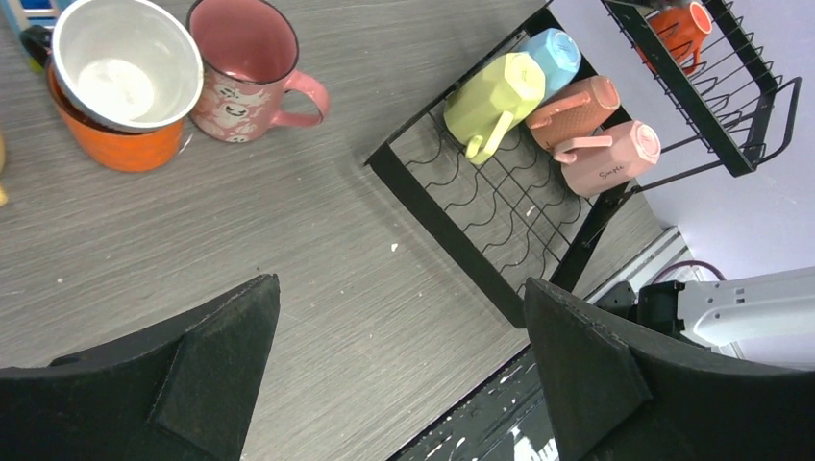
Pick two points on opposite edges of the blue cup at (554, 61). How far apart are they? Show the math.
Physical size ≈ 7.0 cm
Edge pixels: (540, 33), (566, 84)
Size in pixels = √((566 - 540)² + (84 - 33)²) = 57 px
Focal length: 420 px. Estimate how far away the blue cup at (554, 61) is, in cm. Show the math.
Depth = focal length · physical size / size in pixels = 420 · 7.0 / 57 = 51.6 cm
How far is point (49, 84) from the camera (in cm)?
29.2
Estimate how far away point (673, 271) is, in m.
0.73
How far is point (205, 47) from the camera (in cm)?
35.2
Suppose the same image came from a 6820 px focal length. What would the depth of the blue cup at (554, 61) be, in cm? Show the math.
Depth = focal length · physical size / size in pixels = 6820 · 7.0 / 57 = 837.5 cm
